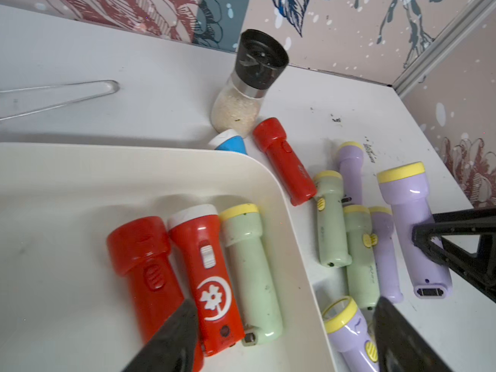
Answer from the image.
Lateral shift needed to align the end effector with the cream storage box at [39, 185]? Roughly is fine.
My estimate is 8 inches to the left.

